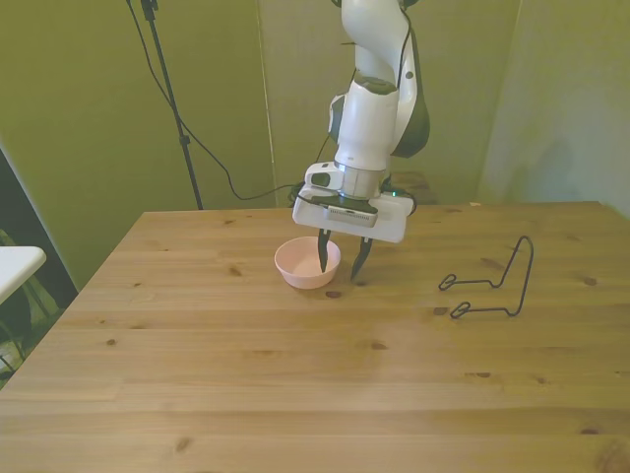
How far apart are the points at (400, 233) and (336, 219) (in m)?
0.112
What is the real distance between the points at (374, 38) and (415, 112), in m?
0.176
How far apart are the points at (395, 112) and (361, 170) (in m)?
0.100
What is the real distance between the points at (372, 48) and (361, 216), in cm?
33.9
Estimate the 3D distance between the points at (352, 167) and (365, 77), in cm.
13.8
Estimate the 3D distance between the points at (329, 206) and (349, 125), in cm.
14.4
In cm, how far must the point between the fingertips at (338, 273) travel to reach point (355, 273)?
3.7
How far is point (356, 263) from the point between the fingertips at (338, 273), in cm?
4.7
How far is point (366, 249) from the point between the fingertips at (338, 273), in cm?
7.9
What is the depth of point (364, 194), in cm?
62.9
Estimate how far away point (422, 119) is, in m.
0.668
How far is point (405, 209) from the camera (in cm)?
65.2
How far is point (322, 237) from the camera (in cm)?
70.4
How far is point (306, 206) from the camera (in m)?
0.676
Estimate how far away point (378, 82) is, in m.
0.587
